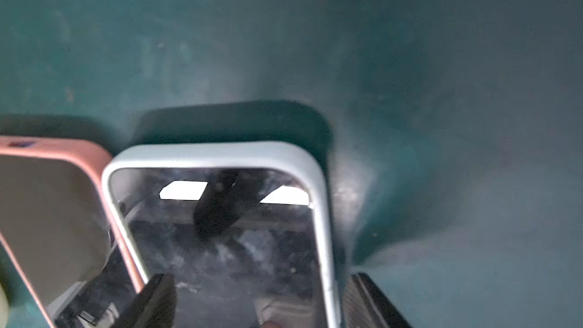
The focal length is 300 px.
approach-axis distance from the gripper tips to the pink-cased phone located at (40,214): 3.3 cm
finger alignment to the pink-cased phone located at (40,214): 9.0 cm to the left / 0.0 cm up
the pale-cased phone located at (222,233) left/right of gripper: left
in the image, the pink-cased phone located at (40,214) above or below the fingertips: above
